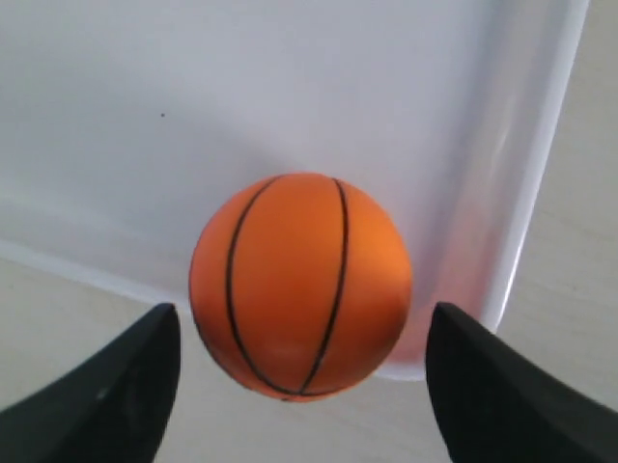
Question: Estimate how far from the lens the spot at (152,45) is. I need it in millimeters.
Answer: 167

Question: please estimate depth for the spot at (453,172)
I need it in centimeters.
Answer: 14.4

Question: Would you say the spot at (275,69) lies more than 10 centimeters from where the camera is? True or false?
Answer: True

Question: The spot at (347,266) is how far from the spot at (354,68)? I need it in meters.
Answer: 0.074

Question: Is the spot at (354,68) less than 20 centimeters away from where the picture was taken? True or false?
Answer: True

